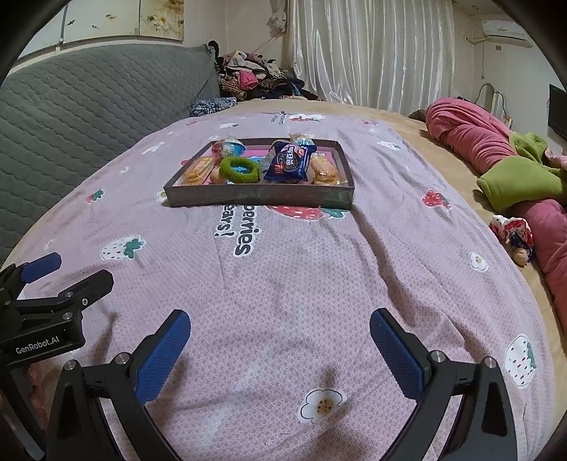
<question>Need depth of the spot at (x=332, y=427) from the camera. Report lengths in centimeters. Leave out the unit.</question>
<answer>10.6</answer>
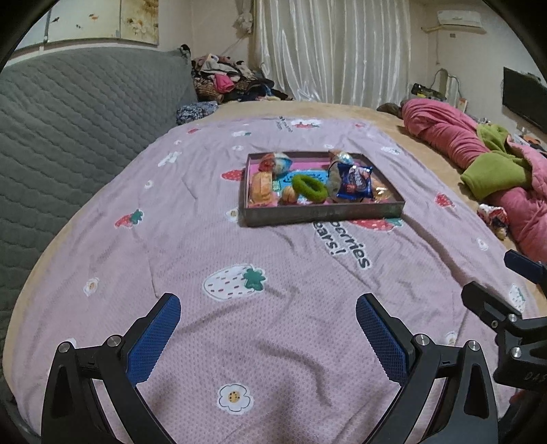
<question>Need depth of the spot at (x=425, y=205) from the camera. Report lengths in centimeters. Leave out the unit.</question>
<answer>37.0</answer>
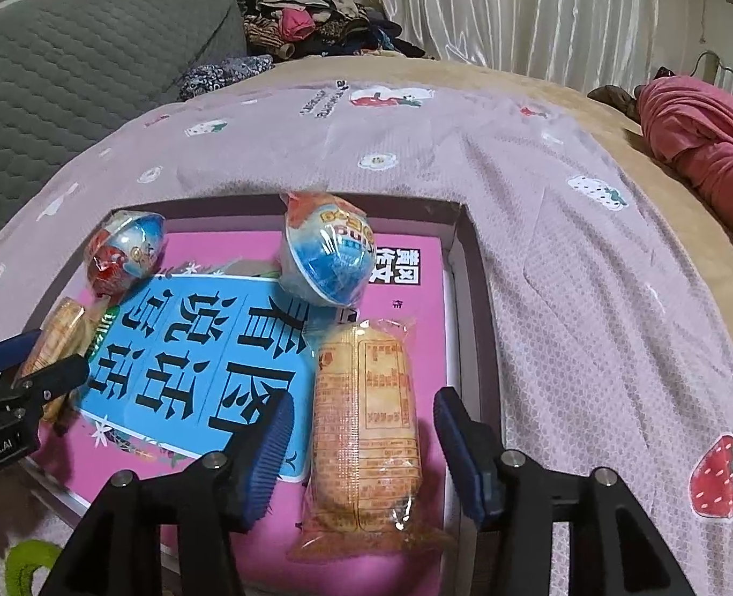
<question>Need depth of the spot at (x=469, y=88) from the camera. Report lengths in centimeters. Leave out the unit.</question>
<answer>63.3</answer>
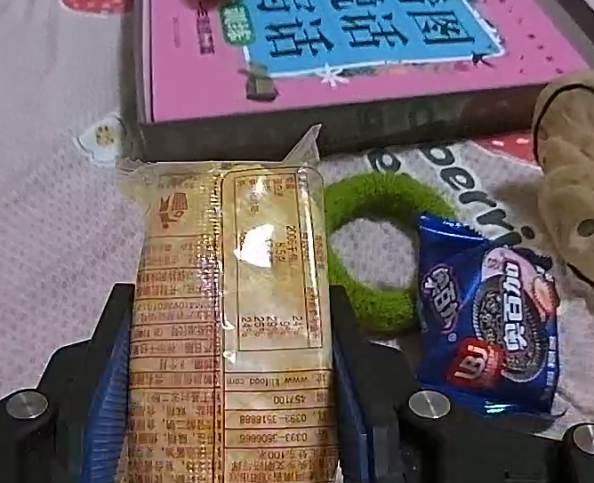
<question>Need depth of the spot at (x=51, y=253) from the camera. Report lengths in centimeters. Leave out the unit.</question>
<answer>22.7</answer>
